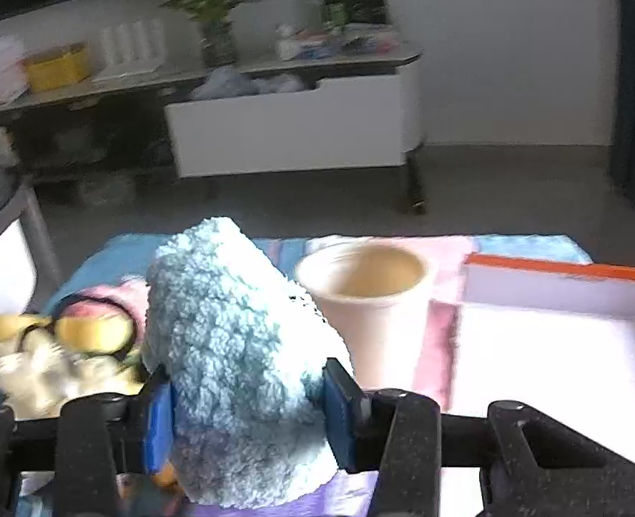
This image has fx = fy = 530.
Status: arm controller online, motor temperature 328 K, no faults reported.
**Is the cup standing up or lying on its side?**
The cup is standing upright.

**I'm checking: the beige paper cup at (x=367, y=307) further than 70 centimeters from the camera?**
no

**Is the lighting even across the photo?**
No, the right side of the table is very bright while the background is much dimmer.

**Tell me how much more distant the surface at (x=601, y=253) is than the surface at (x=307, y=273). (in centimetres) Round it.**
Compared with the surface at (x=307, y=273), the surface at (x=601, y=253) is farther from the lens by 83 centimeters.

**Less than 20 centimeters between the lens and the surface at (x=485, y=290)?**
no

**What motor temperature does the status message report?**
328 K

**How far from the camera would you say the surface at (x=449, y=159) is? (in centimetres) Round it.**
The camera sees the surface at (x=449, y=159) at a depth of 167 centimeters.

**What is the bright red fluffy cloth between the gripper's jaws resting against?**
The fluffy cloth is light blue, not red.

